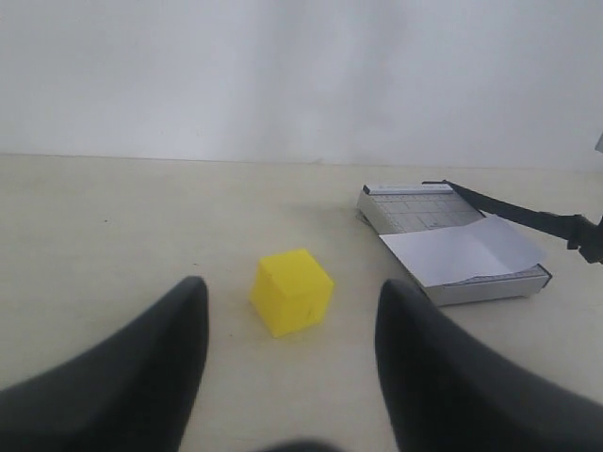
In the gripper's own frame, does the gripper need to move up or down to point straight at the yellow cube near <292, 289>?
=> You'd move down.
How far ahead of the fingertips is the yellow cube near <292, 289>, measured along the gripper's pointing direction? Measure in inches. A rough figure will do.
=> Estimated 12 inches.
